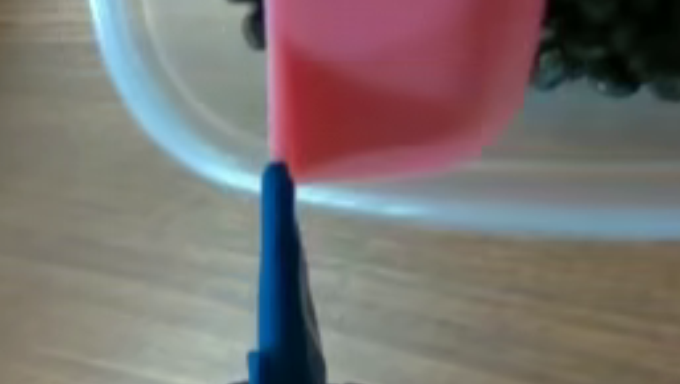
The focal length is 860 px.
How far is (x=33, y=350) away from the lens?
1.101 ft

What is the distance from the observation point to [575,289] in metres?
0.226

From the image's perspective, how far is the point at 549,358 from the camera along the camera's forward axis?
0.236m

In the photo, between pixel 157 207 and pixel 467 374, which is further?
pixel 157 207

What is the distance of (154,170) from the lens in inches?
10.92

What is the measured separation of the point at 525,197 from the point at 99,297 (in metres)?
0.203

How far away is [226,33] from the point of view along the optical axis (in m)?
0.187

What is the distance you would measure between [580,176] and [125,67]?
92 mm

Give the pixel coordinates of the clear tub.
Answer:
(175, 35)

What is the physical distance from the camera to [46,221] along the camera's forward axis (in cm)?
30.8

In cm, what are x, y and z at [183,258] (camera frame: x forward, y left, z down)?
(28.4, 5.2, 2.1)

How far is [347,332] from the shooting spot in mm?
263

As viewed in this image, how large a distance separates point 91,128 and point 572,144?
0.167 meters

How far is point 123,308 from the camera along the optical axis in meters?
0.304

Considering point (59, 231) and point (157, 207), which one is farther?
point (59, 231)

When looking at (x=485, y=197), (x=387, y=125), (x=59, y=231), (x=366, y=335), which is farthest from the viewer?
(x=59, y=231)

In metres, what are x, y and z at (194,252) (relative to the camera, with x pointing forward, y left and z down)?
(0.281, 0.048, 0.019)

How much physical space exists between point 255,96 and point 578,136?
0.227ft
